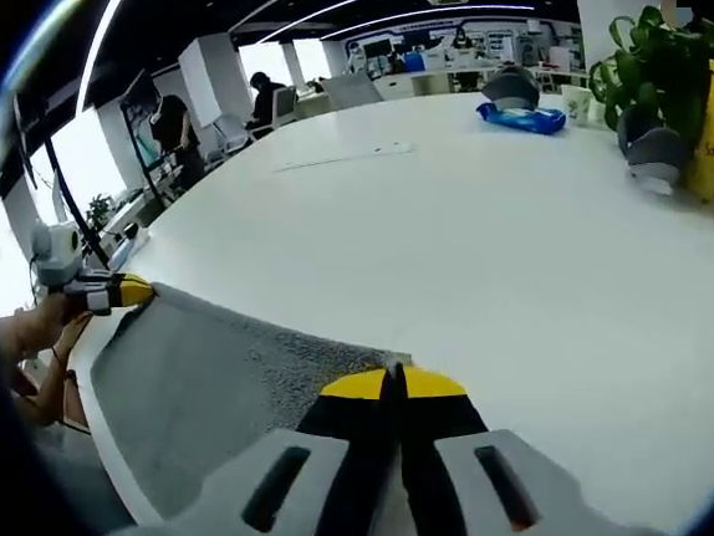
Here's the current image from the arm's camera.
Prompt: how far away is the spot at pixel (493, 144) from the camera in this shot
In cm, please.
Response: I'd estimate 32.0cm.

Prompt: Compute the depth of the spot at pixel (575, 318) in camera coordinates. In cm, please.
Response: It's roughly 11.7cm from the lens.

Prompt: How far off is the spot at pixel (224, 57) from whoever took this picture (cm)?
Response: Looks like 289.7cm.

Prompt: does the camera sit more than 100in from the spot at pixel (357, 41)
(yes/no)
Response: Yes.

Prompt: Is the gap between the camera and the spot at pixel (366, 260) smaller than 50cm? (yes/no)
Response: Yes.

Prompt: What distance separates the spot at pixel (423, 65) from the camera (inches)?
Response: 94.9in.

